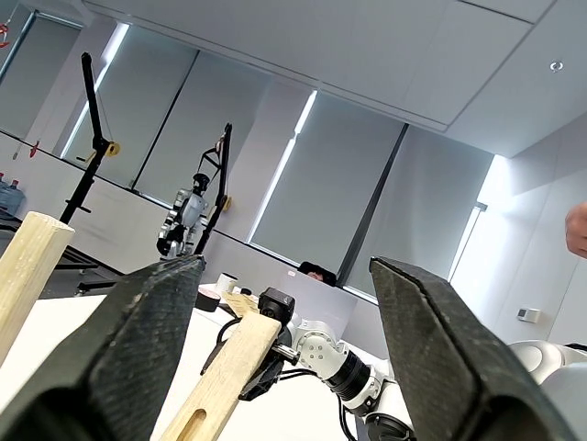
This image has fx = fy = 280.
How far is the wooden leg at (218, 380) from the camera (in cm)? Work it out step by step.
Physical size ≈ 3.7 cm
Edges: (206, 372), (239, 394)
Size in the image = √((239 − 206)² + (394 − 372)²) = 40 px
Depth = focal length × physical size ÷ size in the image = 280 × 3.7 ÷ 40 = 25.9 cm
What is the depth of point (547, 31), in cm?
124.3
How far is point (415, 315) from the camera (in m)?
0.069
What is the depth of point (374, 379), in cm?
39.1
